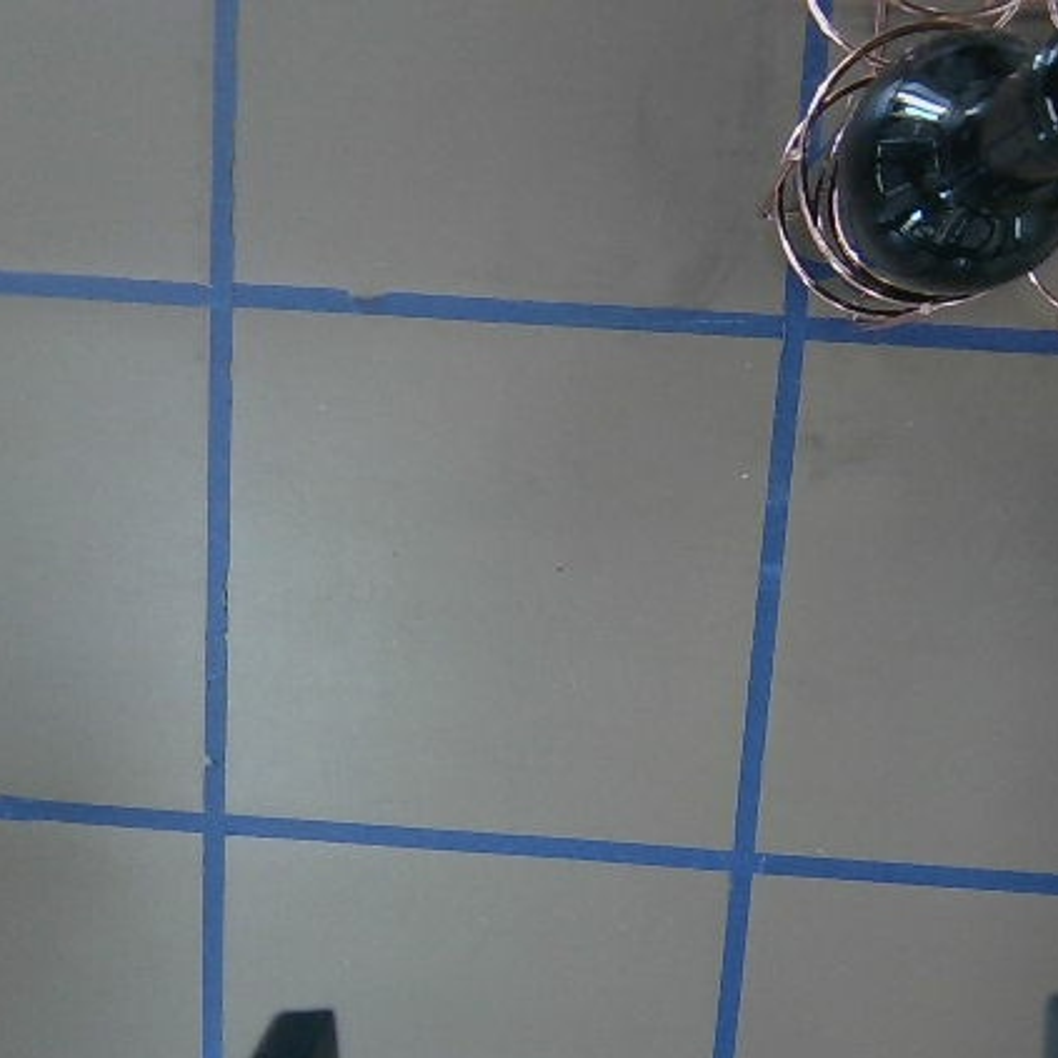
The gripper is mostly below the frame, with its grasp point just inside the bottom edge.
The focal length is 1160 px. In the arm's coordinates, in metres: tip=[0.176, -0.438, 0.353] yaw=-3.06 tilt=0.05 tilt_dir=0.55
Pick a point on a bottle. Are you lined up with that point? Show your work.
Bottle: at (974, 143)
Spot straight below the gripper: (667, 636)
Offset right in the image ~ 0.075 m
Offset up in the image ~ 0.152 m
Image right, in the arm's axes = (cos(yaw), sin(yaw)) = (cos(-3.06), sin(-3.06)) = (-0.997, -0.082)
Image up, in the arm's axes = (-sin(yaw), cos(yaw)) = (0.082, -0.997)
Move = offset right * image right + offset up * image up = 0.075 * (-0.997, -0.082) + 0.152 * (0.082, -0.997) = (-0.062, -0.158) m
New position = tip + move = (0.176, -0.438) + (-0.062, -0.158) = (0.114, -0.596) m
Distance to move = sqrt((-0.062)**2 + (-0.158)**2) = 0.170 m
Lined up (within 0.02 m)? 0.170 >= 0.02, so no
